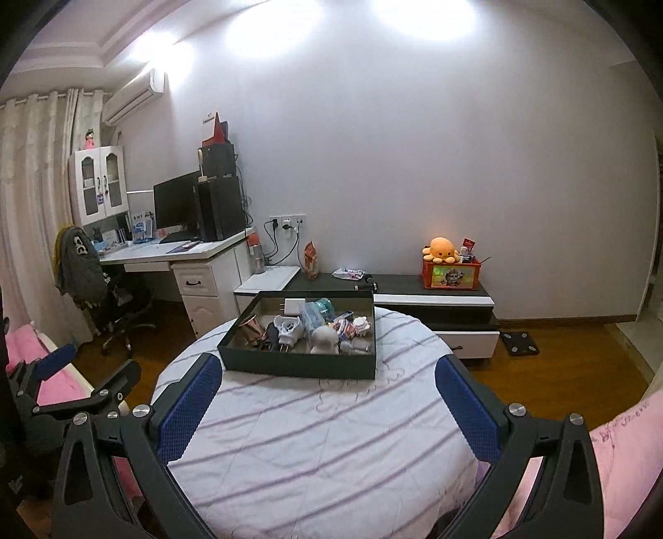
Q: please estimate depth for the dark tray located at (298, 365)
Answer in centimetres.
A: 40.6 cm
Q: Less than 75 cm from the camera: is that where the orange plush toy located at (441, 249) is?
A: No
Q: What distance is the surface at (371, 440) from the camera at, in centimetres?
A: 29.0 cm
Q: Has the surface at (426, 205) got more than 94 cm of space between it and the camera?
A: Yes
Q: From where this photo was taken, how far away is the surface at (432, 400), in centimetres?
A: 33.8 cm
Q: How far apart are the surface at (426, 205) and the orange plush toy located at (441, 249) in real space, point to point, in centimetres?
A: 30.7 cm
